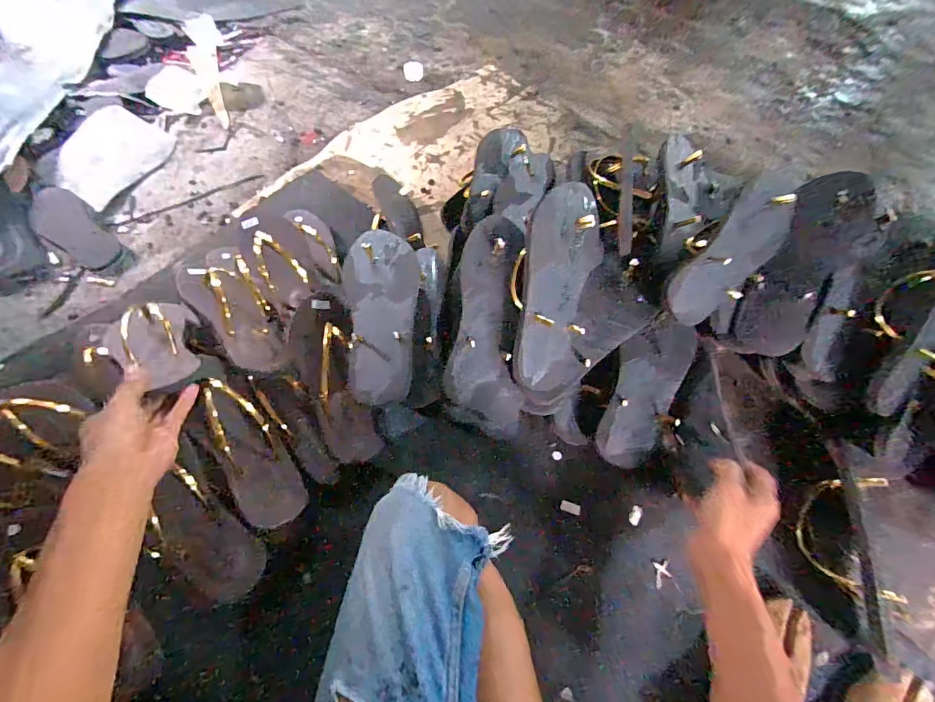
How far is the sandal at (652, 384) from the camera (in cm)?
56.3
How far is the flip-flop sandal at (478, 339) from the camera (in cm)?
59.0
